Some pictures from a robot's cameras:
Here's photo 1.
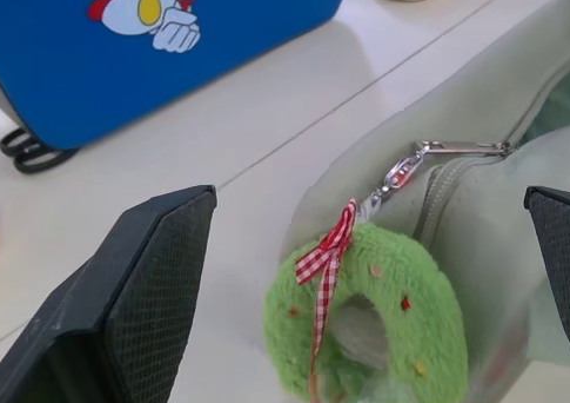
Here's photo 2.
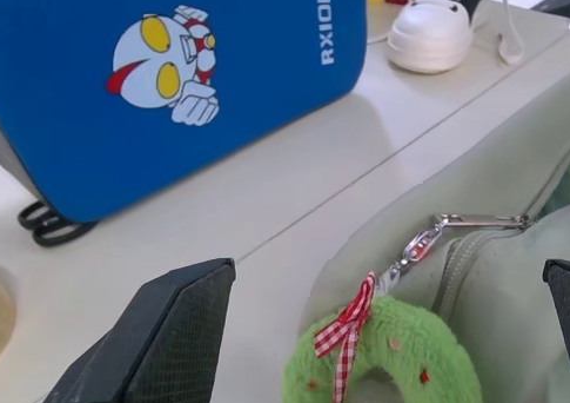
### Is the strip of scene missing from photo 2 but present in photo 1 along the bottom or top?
bottom

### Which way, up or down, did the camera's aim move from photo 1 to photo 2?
up

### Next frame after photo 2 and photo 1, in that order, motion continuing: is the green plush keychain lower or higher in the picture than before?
higher

